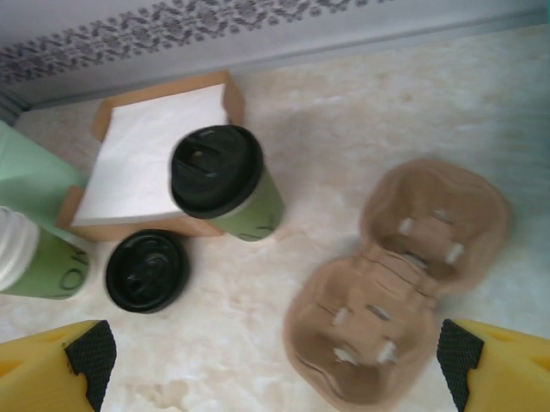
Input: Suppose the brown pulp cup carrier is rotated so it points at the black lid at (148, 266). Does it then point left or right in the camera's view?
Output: Left.
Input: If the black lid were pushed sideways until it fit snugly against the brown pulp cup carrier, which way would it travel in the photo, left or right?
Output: Right.
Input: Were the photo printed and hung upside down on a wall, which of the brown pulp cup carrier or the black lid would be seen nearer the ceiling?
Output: The brown pulp cup carrier.
